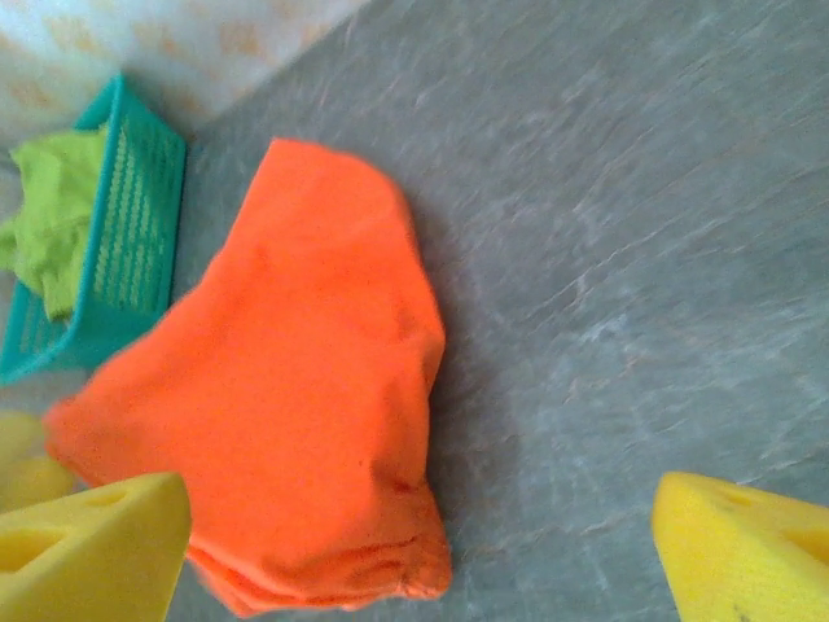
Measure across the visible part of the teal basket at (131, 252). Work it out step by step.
True span ~ 32.6 cm
Edges: (65, 368), (157, 117)
Apparent span = sqrt((157 - 65)**2 + (368 - 117)**2) = 267 px
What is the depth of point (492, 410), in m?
0.297
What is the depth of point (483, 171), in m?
0.345
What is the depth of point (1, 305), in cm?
70.6
